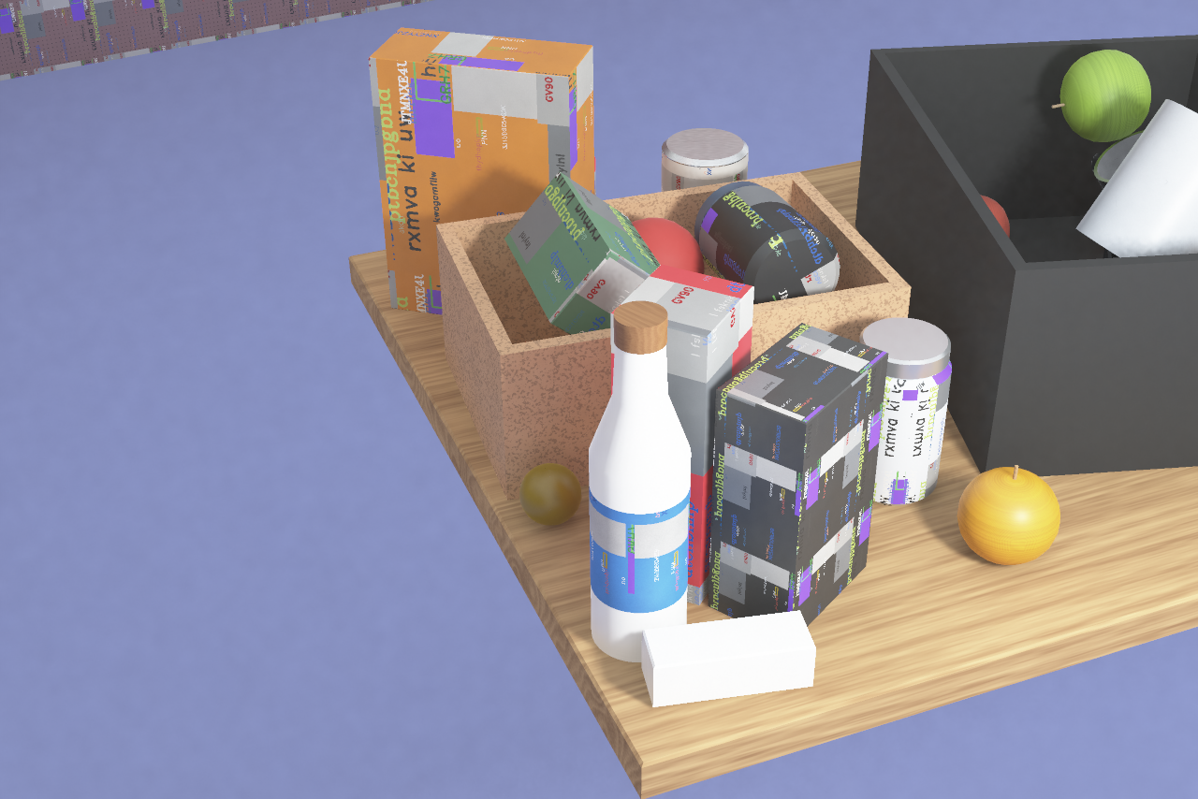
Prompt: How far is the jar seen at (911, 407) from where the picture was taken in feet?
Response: 3.5

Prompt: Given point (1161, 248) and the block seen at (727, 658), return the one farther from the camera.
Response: point (1161, 248)

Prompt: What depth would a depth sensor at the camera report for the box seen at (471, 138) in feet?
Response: 4.1

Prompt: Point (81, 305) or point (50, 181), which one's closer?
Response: point (81, 305)

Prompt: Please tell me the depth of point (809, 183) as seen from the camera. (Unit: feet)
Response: 4.2

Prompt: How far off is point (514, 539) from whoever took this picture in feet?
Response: 3.6

